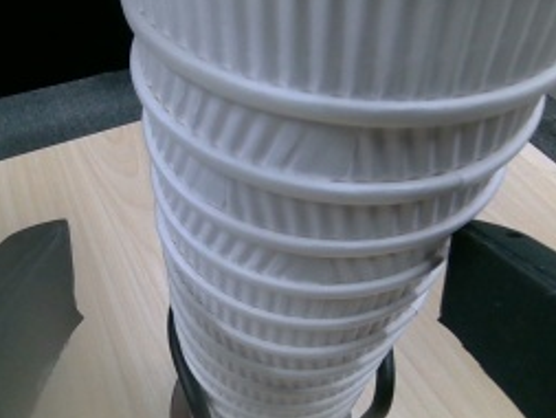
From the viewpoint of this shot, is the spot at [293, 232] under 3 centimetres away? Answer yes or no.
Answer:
No
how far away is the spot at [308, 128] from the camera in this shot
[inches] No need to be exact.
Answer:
3
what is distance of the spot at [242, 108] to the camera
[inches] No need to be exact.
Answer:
3
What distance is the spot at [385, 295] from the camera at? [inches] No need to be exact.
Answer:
4
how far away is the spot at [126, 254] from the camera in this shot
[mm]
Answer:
359
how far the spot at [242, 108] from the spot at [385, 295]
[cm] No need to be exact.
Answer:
5
